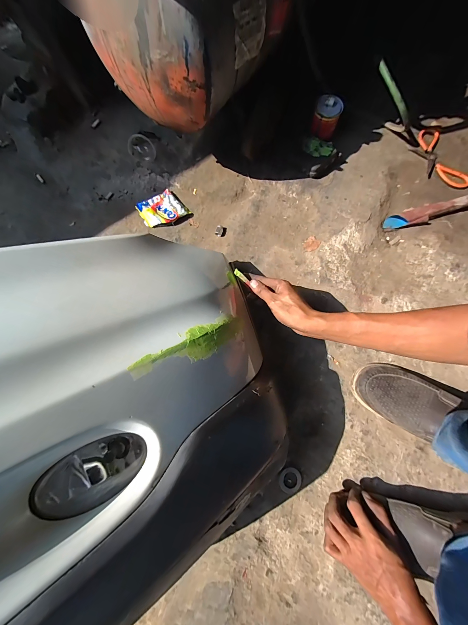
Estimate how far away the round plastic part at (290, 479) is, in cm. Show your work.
Edges: (290, 467), (290, 495)
Actual size ≈ 5.5 cm
Size in pixels = 495 - 467 = 28 px
Focal length ≈ 240 px
Depth = focal length · actual size / size in pixels = 240 · 5.5 / 28 = 47.1 cm
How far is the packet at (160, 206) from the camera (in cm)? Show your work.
Edges: (144, 223), (183, 203)
Actual size ≈ 12.2 cm
Size in pixels = √((183 - 144)² + (223 - 203)²) = 44 px
Depth = focal length · actual size / size in pixels = 240 · 12.2 / 44 = 66.5 cm
